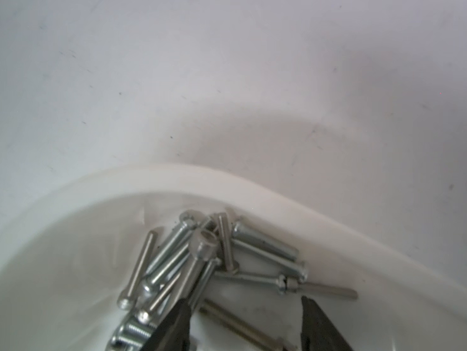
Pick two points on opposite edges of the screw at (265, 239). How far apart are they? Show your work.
True size: about 3.5 cm
Opposite edges: (232, 225), (298, 253)
Apparent size = sqrt((298 - 232)^2 + (253 - 225)^2) = 72 px
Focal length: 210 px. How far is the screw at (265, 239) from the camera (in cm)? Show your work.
Depth = focal length * true size / apparent size = 210 * 3.5 / 72 = 10.2 cm
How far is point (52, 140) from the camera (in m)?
0.111
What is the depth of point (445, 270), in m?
0.106
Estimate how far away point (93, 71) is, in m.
0.112
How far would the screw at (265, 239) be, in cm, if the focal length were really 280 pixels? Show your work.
Depth = focal length * true size / apparent size = 280 * 3.5 / 72 = 13.6 cm
